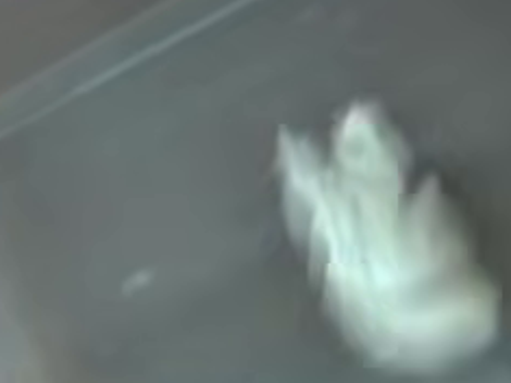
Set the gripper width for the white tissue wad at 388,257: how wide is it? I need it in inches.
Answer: 2.3 inches.
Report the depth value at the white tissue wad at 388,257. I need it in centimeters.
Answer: 26.5 centimeters.
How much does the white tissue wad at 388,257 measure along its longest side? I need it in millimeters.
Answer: 95 millimeters.
